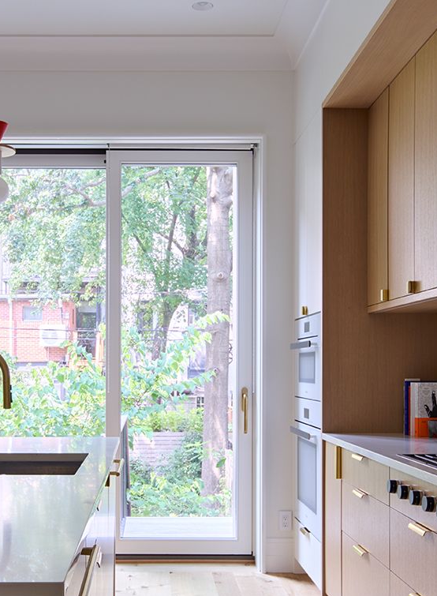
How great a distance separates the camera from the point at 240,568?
4.48 meters

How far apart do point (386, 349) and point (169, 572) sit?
1.76 meters

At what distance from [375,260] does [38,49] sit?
227 centimetres

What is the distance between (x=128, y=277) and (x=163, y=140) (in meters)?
0.81

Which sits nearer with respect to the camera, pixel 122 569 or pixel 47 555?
pixel 47 555

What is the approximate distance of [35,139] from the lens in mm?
4601

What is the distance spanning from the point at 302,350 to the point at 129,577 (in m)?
1.54

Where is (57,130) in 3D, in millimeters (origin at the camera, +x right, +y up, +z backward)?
(-907, 934, -4589)

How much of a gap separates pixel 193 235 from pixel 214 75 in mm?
911

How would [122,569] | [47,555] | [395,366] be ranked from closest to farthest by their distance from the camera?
[47,555] → [395,366] → [122,569]

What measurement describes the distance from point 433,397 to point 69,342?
7.30 ft

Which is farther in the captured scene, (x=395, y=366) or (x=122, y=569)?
(x=122, y=569)

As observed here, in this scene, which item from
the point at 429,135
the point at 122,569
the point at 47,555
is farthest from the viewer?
the point at 122,569

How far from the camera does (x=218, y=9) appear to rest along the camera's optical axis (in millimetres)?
4183

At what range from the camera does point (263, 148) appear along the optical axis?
4628 mm

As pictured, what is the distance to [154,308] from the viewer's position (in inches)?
187

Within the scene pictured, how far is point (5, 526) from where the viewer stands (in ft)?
4.88

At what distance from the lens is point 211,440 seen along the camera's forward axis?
15.5 feet

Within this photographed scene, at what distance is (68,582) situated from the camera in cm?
128

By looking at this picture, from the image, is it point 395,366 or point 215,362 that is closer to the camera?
point 395,366

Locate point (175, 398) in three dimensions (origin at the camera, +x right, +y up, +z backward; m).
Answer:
(-0.25, -0.59, -4.71)

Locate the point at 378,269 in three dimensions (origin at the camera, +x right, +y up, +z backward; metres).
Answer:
(0.72, 0.12, -3.62)

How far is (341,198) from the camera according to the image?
3.85 metres
